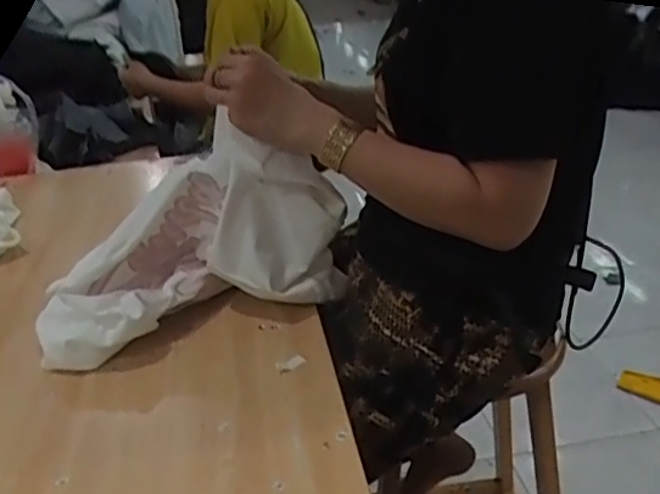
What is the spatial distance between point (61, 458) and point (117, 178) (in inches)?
28.73

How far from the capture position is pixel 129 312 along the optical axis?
70.1cm

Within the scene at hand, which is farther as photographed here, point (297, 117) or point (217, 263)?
point (217, 263)

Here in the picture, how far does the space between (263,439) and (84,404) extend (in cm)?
18.5

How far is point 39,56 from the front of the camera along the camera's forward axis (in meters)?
1.699

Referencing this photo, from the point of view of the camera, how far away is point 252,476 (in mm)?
555

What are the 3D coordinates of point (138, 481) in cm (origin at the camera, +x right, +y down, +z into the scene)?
(-15.8, 19.3, 55.7)

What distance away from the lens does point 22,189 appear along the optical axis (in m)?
1.294

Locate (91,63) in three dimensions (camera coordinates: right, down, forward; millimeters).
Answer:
(-645, -497, 1837)

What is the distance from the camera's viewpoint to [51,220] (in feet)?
3.738

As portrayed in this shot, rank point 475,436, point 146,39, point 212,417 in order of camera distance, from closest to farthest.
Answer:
point 212,417 < point 475,436 < point 146,39

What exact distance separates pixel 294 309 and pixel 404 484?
519 millimetres

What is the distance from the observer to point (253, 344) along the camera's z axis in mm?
729

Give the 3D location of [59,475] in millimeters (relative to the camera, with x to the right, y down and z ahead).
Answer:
(-228, 192, 570)

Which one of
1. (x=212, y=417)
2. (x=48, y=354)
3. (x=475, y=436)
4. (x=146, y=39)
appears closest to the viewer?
(x=212, y=417)

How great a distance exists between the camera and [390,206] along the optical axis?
667mm

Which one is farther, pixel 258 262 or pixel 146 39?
pixel 146 39

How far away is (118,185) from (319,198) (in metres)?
0.606

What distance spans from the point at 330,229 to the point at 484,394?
246 millimetres

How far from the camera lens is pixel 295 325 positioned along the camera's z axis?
0.749 meters

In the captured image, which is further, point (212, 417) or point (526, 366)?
point (526, 366)

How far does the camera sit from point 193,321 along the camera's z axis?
29.94 inches

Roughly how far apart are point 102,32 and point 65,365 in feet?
5.488
